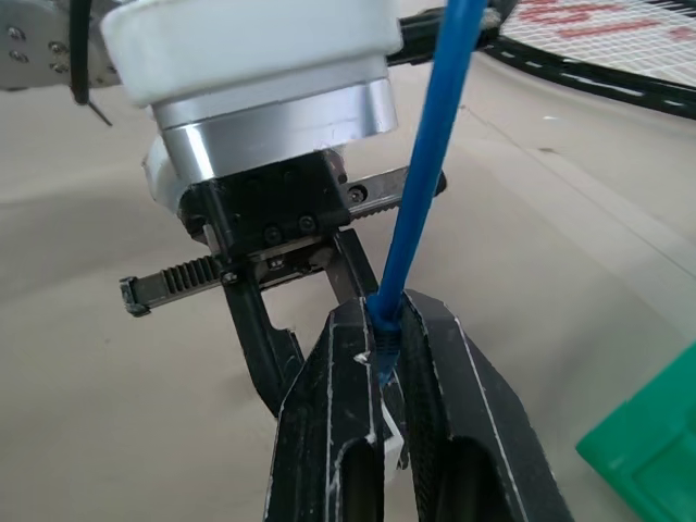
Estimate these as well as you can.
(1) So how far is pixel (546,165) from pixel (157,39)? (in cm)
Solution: Just about 27 cm.
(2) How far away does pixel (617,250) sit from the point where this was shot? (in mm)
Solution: Maybe 232 mm.
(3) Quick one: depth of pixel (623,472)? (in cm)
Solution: That's 13 cm.
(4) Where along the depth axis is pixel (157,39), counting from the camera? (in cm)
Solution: The camera is 7 cm from pixel (157,39).
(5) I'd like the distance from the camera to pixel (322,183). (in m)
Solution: It's roughly 0.12 m from the lens.
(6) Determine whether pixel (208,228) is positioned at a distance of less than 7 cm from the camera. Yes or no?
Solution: No.
